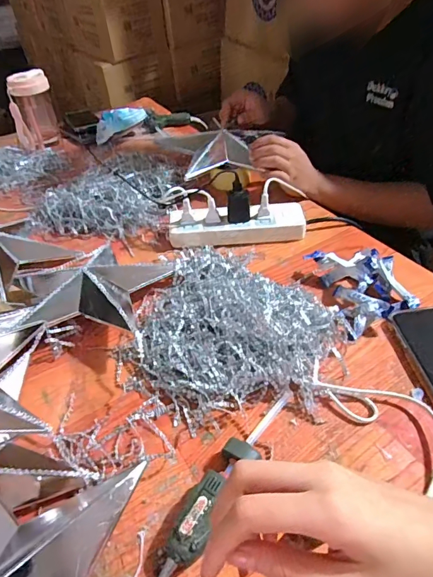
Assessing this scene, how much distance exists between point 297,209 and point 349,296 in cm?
21.8

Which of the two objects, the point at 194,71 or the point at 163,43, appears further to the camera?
the point at 194,71

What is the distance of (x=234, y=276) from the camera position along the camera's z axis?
0.554 metres

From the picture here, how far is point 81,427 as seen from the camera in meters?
0.432

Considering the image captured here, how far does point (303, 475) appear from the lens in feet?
0.677

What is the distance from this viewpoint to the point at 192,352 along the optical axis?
46.7cm

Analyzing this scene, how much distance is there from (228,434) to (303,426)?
8.0 cm

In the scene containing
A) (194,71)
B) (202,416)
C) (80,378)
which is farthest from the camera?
(194,71)

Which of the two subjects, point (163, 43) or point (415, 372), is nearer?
point (415, 372)

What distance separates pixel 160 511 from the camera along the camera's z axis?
0.367 m

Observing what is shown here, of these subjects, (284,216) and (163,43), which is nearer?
(284,216)

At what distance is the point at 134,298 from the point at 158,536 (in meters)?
0.315

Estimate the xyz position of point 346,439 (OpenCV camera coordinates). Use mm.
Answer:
(131, 153, 407)

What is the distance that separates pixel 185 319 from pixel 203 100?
6.294 feet

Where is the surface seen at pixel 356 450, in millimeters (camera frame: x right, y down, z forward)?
(139, 160, 398)

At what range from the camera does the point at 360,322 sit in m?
0.506

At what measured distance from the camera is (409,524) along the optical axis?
195 millimetres

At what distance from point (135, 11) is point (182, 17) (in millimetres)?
338

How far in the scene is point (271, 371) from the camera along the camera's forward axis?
43.6cm

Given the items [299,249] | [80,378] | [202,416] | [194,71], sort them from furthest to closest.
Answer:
1. [194,71]
2. [299,249]
3. [80,378]
4. [202,416]

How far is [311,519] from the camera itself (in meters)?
0.187

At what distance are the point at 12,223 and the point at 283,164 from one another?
0.508 metres

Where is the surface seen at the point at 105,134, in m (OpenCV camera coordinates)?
(-0.273, -0.379, 0.987)
